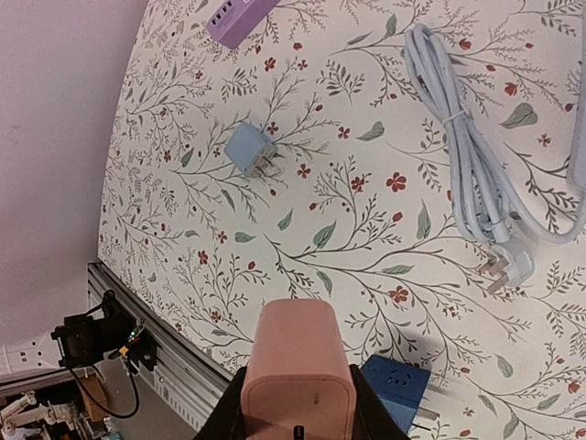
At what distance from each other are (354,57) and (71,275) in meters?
0.714

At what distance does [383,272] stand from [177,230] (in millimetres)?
288

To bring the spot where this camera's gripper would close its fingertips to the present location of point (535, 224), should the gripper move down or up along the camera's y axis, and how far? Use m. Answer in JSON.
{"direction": "up", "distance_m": 0.049}

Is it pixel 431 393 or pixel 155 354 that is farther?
pixel 155 354

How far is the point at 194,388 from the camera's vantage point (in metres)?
0.413

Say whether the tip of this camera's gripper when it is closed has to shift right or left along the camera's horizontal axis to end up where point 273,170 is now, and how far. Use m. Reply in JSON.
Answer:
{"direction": "left", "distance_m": 0.023}

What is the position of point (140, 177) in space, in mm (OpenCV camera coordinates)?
(-255, -68, 475)

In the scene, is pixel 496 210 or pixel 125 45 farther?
pixel 125 45

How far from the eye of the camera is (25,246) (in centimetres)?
47.9

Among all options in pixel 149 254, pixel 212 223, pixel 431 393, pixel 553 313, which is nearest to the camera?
pixel 553 313

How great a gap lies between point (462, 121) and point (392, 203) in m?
0.094

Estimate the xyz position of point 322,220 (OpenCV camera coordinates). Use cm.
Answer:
(2.7, 0.2, 29.4)

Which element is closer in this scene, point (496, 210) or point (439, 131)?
point (496, 210)

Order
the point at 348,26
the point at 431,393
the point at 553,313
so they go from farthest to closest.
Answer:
1. the point at 348,26
2. the point at 431,393
3. the point at 553,313

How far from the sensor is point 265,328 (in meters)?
0.090

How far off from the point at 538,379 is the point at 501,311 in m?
0.077

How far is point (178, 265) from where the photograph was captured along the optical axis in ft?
1.374

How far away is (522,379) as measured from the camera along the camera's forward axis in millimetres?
190

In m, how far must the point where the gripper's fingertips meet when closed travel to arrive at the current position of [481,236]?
0.174

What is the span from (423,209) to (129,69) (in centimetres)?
59.2

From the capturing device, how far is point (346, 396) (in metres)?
0.066

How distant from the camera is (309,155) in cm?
30.1

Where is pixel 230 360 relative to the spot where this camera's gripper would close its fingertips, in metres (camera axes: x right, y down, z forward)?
(-0.083, 0.129, 0.274)

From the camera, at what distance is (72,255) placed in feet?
1.903

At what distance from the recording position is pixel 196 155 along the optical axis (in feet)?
1.292

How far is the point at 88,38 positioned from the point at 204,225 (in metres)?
0.489

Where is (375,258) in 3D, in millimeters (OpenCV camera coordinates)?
(71, 35, 267)
